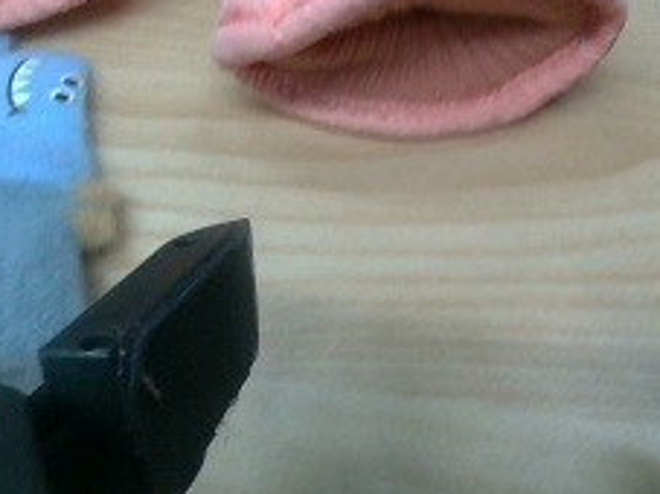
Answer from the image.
camera to the spot at <428, 478> distance pls
[inches] No need to be exact. Answer: Looks like 4 inches.
the depth at the spot at <463, 187> (inches)? No need to be exact. Answer: Depth: 6 inches.
How far does the spot at <539, 367> lie from the point of view of this shot (inches)? No need to be exact. Answer: I'd say 5 inches.
What's nearer the camera in this picture, the spot at <1, 94> or the spot at <332, 324>? Answer: The nearer one is the spot at <332, 324>.
The spot at <556, 85> is how far from the camera (inches)? No need to be exact. Answer: Around 6 inches.
